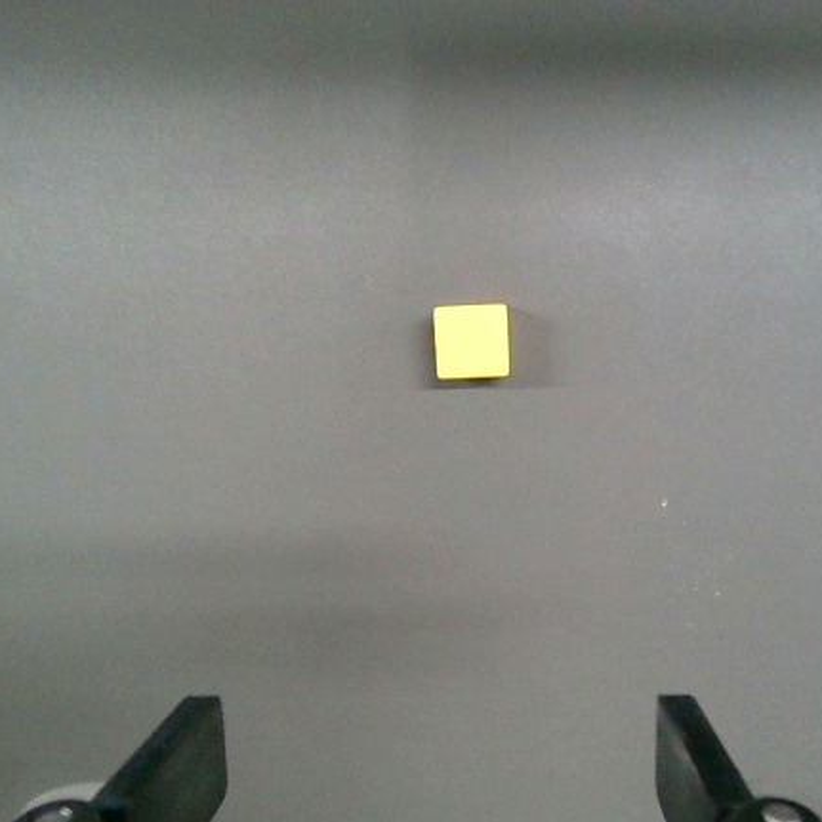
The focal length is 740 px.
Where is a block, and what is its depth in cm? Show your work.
Position in the image: (472, 332)
Edge pixels: (470, 304), (473, 378)
Size in the image = √((473 − 470)² + (378 − 304)²) = 74 px
Actual size ≈ 5.0 cm
Distance from the camera = focal length × actual size / size in the image = 740 × 5.0 / 74 = 50.0 cm
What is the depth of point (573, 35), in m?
0.519
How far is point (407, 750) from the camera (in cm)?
62.6
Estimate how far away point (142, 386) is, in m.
0.580
